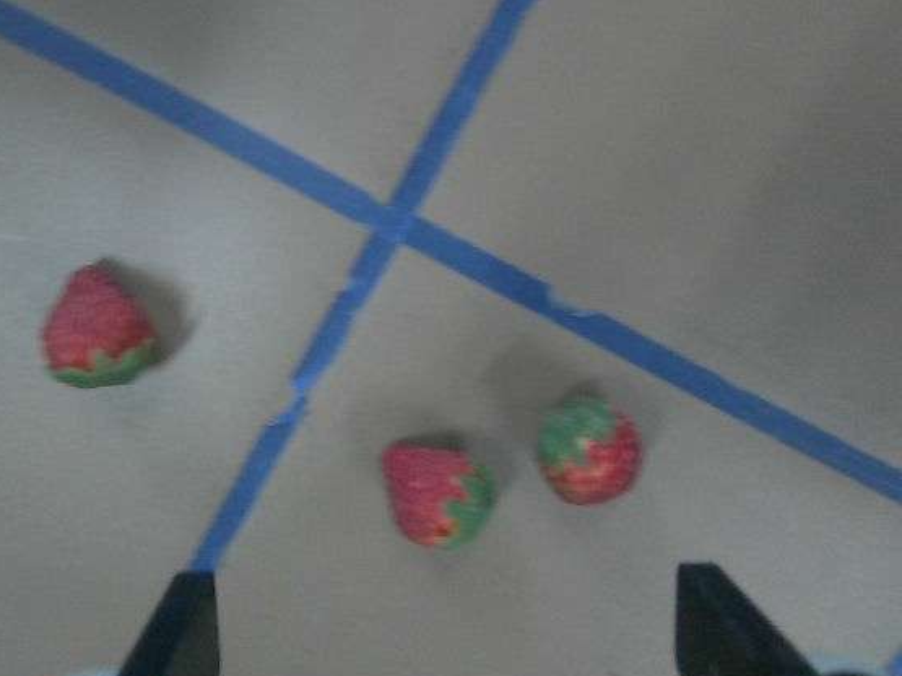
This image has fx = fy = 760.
Ignoring sideways offset, the strawberry at x=98, y=335 is ahead of the fingertips along the approach axis by 0.058 metres.
Getting the TCP in line with the strawberry at x=98, y=335 takes 0.094 metres left and 0.046 metres up.
